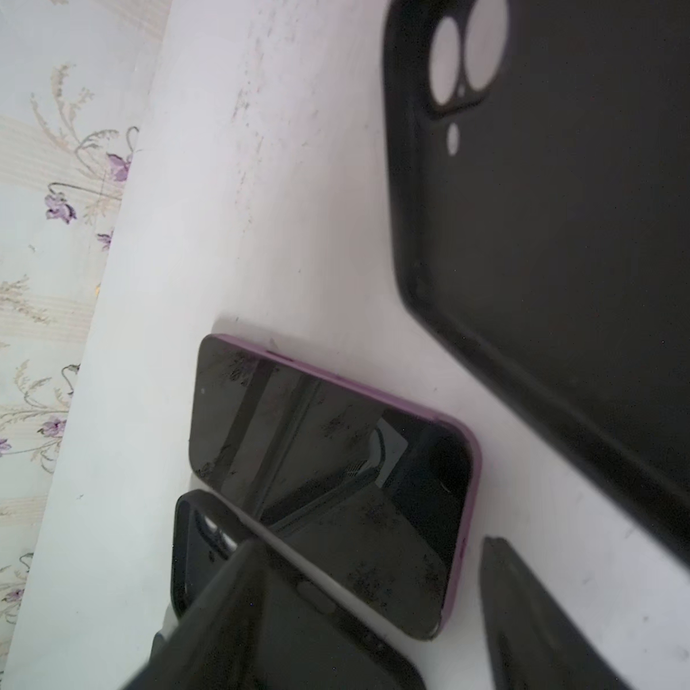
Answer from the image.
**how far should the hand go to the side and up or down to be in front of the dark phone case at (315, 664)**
left 2.5 cm; down 9.7 cm

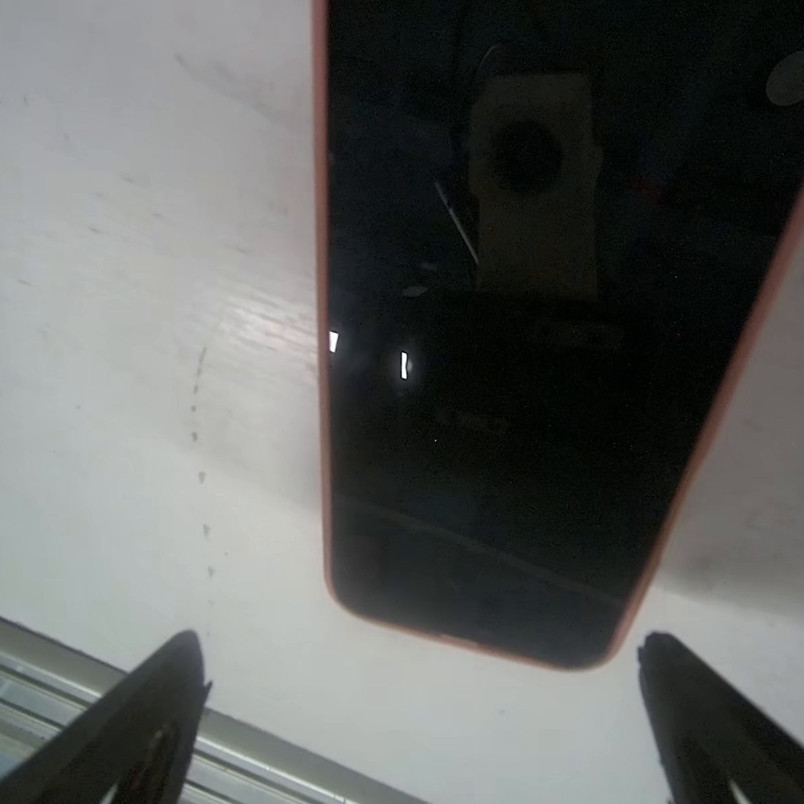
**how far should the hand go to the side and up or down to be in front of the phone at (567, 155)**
right 2.4 cm; up 8.8 cm

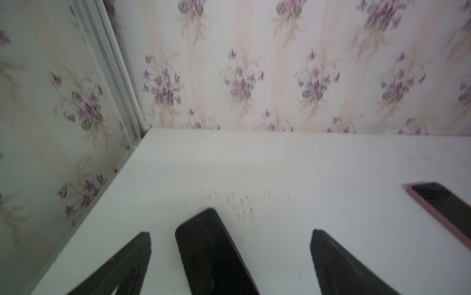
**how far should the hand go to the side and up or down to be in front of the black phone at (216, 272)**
left 2.2 cm; down 15.9 cm

